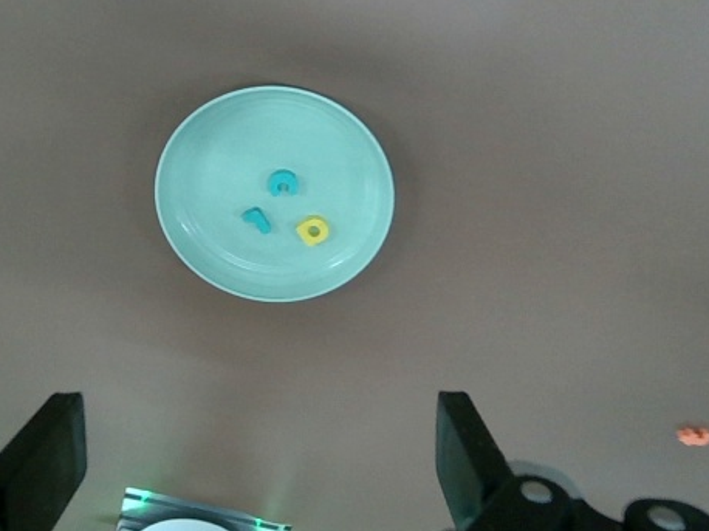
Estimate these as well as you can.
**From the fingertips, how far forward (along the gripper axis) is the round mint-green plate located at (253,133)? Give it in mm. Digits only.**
341

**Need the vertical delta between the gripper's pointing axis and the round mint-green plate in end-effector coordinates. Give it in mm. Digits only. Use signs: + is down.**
-70

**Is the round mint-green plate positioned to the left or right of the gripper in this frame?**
left

